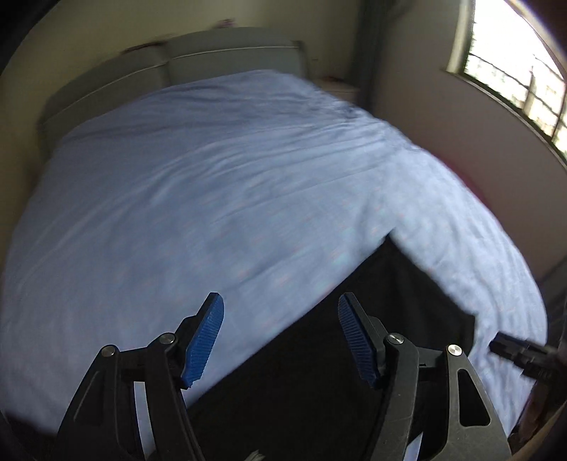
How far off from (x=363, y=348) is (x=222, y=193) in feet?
1.31

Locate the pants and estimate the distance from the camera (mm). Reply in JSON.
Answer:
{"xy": [295, 372], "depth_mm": 239}

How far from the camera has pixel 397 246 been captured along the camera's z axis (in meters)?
0.37

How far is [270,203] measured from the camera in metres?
0.41

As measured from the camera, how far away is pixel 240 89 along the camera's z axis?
78.0 centimetres

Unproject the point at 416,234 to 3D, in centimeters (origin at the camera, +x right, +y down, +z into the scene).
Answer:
(28.2, -1.3, 39.1)

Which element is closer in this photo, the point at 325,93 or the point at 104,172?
the point at 104,172

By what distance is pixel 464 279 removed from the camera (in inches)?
12.93

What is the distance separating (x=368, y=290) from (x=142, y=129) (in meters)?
0.84

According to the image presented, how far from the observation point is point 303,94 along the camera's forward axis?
2.836 feet

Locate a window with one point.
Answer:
(514, 71)

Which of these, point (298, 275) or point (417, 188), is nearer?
point (298, 275)

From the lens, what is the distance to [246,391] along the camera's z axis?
0.22 m

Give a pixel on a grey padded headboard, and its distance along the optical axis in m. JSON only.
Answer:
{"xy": [177, 67], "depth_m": 0.799}

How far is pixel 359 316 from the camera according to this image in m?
0.09

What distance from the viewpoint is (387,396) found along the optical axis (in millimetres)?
46

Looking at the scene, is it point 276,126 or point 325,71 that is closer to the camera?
point 276,126

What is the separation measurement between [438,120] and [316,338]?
1.62m

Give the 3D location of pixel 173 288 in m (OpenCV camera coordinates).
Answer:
(-0.160, 0.072, 0.293)

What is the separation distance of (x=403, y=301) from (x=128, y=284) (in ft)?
1.46
